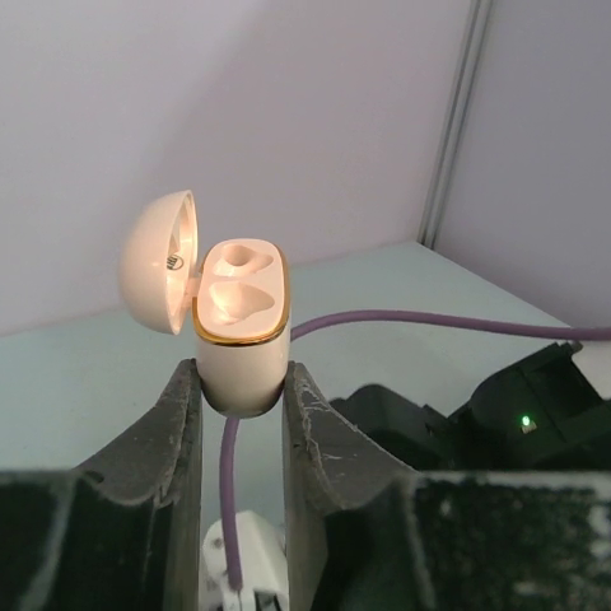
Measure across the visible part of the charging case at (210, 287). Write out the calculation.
True size ≈ 5.0 cm
Opposite edges: (144, 211), (284, 372)
Size in pixels = √((284 − 144)² + (372 − 211)²) = 213 px
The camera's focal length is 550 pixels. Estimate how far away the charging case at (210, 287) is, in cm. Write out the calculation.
Depth = focal length × true size / size in pixels = 550 × 5.0 / 213 = 12.9 cm
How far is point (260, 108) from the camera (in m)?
0.789
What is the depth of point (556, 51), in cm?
82.5
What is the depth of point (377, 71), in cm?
86.6
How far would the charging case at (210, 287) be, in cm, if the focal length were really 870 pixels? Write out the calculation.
Depth = focal length × true size / size in pixels = 870 × 5.0 / 213 = 20.4 cm
